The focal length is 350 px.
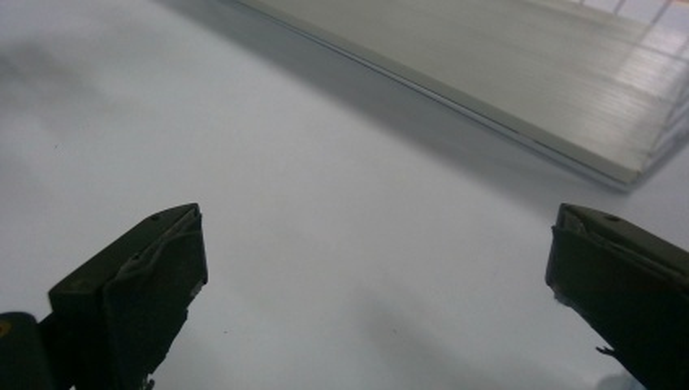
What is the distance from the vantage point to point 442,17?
27.0 cm

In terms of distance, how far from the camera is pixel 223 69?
0.881 ft

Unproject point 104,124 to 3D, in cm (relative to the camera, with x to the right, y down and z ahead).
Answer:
(-16.2, -4.8, 23.7)

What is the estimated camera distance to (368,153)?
0.213m

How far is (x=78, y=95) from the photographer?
0.843 feet

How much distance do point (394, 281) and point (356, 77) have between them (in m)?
0.156

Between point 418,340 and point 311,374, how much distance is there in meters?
0.047

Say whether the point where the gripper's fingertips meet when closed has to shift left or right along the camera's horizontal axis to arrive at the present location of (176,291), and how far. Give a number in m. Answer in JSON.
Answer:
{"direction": "left", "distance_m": 0.044}

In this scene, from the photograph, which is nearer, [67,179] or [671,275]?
[671,275]

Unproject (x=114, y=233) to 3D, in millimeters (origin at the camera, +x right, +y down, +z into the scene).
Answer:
(-122, 21, 187)

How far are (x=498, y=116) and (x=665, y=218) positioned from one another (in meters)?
0.098

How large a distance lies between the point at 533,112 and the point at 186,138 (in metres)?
0.214

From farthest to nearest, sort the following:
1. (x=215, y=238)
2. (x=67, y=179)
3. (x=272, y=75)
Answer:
(x=272, y=75) > (x=67, y=179) > (x=215, y=238)

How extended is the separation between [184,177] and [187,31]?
0.543ft

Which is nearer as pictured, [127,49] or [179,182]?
[179,182]

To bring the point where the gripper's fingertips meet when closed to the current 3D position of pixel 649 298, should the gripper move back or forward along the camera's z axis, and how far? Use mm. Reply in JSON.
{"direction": "back", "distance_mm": 48}

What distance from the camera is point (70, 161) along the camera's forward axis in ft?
0.715

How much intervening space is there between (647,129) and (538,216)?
84 mm

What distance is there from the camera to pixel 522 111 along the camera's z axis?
0.675 feet

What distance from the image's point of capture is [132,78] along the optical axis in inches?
10.48

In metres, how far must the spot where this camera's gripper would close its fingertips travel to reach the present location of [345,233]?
0.071

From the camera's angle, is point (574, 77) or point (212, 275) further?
point (574, 77)

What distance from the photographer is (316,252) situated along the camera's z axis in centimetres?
17.6

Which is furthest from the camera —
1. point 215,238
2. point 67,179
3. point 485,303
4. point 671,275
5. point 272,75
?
point 272,75

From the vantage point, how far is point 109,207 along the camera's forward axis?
0.197 m

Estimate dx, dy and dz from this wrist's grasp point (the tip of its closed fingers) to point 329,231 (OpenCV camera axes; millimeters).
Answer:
(-16, 13, 71)

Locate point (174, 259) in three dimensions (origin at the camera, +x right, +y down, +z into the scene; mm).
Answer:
(-35, 14, 74)
